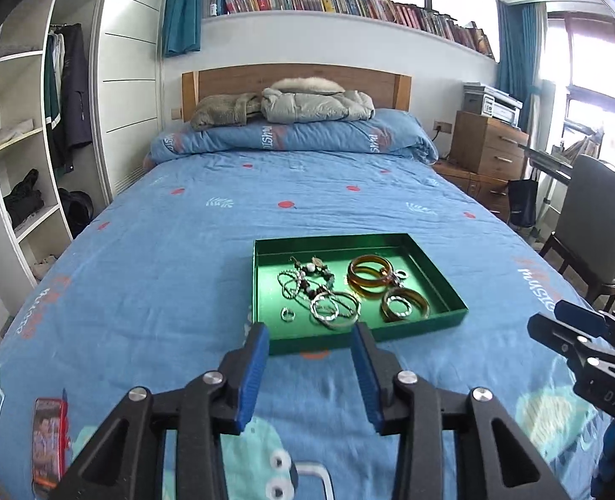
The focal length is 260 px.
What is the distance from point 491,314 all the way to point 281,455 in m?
0.382

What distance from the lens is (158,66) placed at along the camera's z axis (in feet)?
4.165

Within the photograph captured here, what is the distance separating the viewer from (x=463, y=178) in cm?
146.7

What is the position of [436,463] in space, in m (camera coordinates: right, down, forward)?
(0.031, 0.050, 0.040)

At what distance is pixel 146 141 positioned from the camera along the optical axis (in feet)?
4.545

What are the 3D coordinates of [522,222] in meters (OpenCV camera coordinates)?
(1.467, -0.207, 1.313)

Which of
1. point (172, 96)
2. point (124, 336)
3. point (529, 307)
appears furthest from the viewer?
point (172, 96)

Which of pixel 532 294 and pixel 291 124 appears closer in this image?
pixel 532 294

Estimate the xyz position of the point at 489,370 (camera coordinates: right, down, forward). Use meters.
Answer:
(0.248, 0.160, 0.259)

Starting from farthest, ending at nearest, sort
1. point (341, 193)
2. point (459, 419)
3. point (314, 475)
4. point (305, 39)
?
point (305, 39) → point (341, 193) → point (314, 475) → point (459, 419)

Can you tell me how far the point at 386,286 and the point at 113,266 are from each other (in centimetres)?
52.8

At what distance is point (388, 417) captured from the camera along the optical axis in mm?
64

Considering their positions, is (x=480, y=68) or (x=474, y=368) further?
(x=480, y=68)

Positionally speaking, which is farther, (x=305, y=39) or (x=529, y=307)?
(x=305, y=39)

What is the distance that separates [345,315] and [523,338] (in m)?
0.311

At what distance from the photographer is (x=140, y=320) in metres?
0.319

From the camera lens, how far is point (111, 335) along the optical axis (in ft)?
0.948

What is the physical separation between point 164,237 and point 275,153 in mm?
823

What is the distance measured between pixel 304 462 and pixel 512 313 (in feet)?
1.347

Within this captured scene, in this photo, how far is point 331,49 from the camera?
53.13 inches

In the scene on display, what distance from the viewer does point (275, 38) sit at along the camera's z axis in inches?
50.91

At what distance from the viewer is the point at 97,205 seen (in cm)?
110.6

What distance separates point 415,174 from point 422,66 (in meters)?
1.106
